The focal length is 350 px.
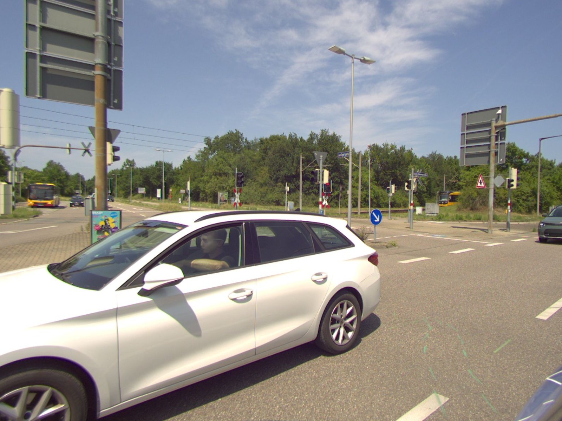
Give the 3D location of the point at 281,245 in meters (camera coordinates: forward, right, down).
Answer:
(4.41, 0.01, 0.42)

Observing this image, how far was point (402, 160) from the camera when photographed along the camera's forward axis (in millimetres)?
74517

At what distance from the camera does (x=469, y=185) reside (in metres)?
49.1

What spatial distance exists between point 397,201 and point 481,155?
1878 inches

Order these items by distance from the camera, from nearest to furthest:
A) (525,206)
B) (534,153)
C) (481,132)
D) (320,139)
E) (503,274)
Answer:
1. (503,274)
2. (481,132)
3. (525,206)
4. (534,153)
5. (320,139)

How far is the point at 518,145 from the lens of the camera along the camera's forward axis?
51647 millimetres

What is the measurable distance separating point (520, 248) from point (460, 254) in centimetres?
309

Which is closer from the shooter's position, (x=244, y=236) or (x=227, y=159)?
(x=244, y=236)

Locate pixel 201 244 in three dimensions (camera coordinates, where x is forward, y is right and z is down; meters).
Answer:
(3.93, -0.90, 0.37)

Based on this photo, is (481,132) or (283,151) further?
(283,151)

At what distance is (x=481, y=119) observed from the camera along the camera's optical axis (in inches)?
768

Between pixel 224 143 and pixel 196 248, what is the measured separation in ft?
255

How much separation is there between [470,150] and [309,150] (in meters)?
41.8

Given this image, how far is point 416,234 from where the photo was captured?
1699 centimetres

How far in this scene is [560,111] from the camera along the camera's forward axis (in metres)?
16.5

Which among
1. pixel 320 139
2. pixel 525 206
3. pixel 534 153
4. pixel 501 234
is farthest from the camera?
pixel 320 139

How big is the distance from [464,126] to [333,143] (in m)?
41.0

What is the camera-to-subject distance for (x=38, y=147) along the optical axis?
91.9 ft

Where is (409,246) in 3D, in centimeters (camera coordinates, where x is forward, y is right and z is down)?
(1269, 466, 124)

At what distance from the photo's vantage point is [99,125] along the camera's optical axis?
7981 mm

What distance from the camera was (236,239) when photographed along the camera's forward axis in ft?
10.8

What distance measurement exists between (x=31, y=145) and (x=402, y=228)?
28.7 metres

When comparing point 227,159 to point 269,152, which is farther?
point 227,159
